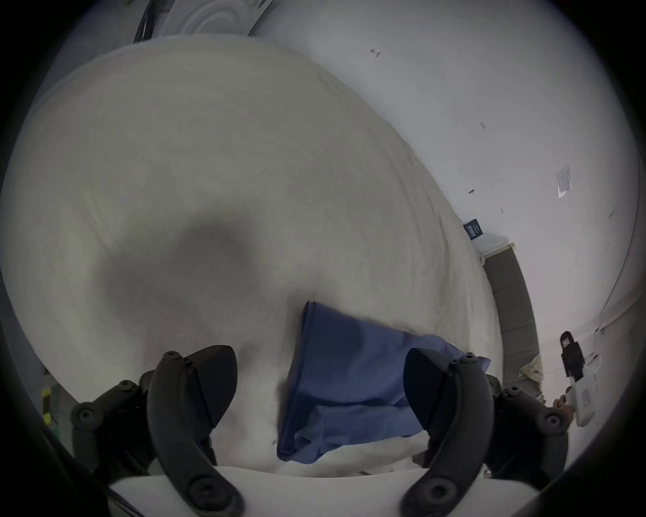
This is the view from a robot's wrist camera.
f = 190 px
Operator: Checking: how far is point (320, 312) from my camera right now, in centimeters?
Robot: It's roughly 14.9 centimeters from the lens.
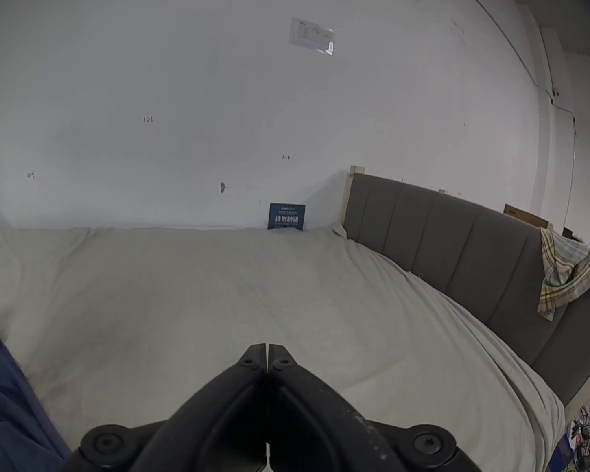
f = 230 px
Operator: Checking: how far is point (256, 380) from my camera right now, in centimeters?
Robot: It's roughly 7.6 centimeters from the lens.
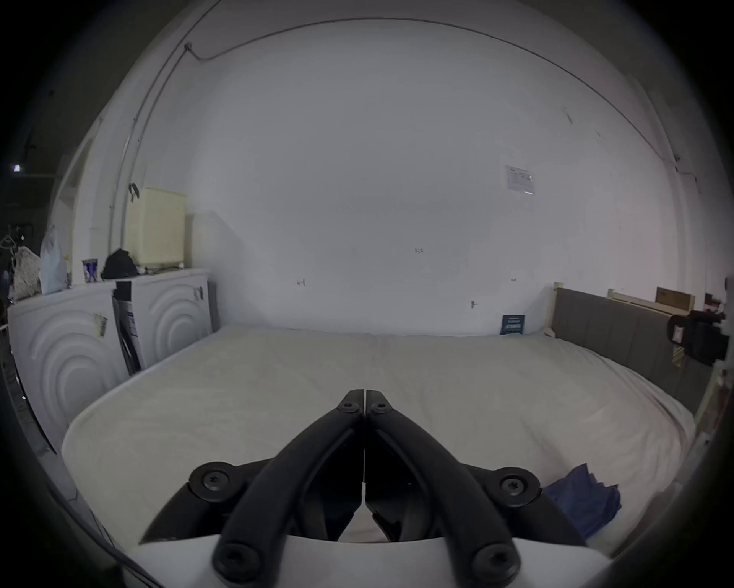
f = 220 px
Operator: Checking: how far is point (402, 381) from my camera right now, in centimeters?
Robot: It's roughly 66.8 centimeters from the lens.
